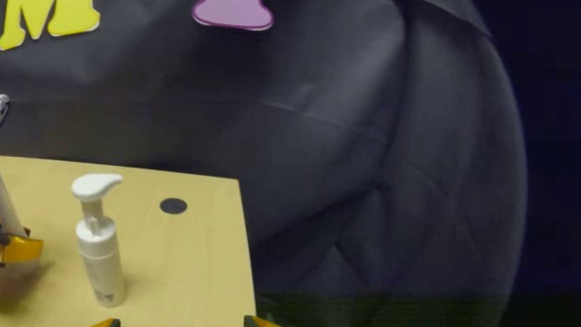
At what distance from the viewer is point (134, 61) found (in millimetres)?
578

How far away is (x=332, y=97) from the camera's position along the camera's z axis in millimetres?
747

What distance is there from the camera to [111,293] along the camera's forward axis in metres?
0.285

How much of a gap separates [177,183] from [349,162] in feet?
1.576

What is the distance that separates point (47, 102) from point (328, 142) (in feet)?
2.427

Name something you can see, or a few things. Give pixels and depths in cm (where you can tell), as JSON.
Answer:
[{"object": "tube", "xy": [5, 204]}, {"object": "pump bottle", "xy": [101, 249], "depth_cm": 25.3}]

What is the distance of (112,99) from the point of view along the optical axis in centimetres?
59.8

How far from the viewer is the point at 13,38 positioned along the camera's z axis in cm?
45.2

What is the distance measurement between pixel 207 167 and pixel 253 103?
0.220 m

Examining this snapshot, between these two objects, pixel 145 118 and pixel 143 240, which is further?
pixel 145 118

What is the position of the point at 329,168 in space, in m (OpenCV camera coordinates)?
(0.112, 0.010, 0.837)

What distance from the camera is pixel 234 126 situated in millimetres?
711

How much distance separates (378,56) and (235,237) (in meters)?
0.632

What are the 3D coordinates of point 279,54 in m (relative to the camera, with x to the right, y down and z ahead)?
(-0.006, -0.291, 0.667)

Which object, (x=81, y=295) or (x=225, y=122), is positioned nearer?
(x=81, y=295)

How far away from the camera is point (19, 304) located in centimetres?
22.6

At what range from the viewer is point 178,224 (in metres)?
0.508

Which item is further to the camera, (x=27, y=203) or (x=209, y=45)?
(x=209, y=45)
